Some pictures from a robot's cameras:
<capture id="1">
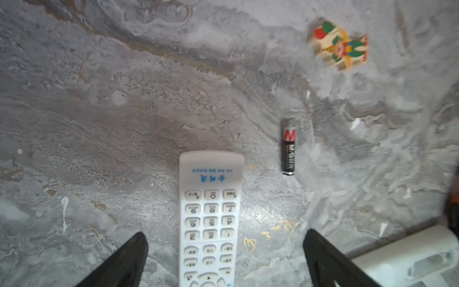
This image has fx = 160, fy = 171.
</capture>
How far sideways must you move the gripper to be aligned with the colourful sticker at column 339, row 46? Should be 10 centimetres to the right.
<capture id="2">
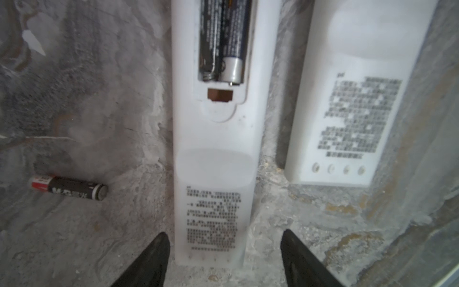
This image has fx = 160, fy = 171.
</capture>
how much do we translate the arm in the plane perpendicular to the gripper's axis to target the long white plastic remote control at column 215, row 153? Move 0 centimetres to the left and 5 centimetres up to align with the long white plastic remote control at column 215, row 153.
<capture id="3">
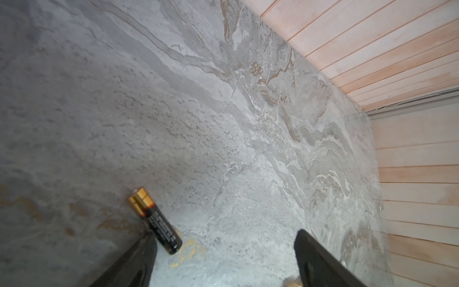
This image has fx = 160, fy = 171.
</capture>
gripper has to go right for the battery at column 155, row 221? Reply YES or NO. NO
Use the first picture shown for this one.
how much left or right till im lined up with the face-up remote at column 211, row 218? My estimate is 1 centimetre to the left.
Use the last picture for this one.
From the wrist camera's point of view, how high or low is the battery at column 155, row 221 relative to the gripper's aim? Move 1 centimetre up.
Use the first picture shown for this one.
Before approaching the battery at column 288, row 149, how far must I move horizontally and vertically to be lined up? Adjust 6 centimetres to the right and 2 centimetres up.
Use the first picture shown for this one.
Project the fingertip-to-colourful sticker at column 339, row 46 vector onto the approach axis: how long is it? The colourful sticker at column 339, row 46: 10 centimetres.
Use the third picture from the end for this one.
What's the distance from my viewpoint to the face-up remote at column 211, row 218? Depth: 13 centimetres.
